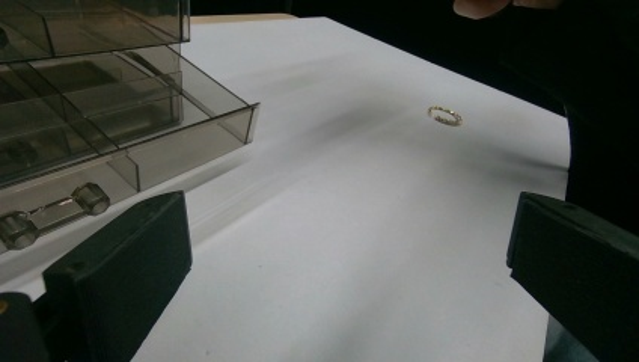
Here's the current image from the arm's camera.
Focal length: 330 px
distance from camera to the surface at (85, 107) in inches?

about 7.7 inches

Estimate depth: the surface at (168, 178). Measure in inches.

about 6.9 inches

Which is the more faraway one, the surface at (561, 180) or the surface at (199, 147)?

the surface at (561, 180)

Is the surface at (546, 160) more than 6.6 inches from where the picture was taken?

yes

Distance of the surface at (85, 107) relative to the surface at (168, 178) in inches?

about 3.0 inches

Estimate depth: the surface at (222, 272). Measure in inches.

about 6.8 inches

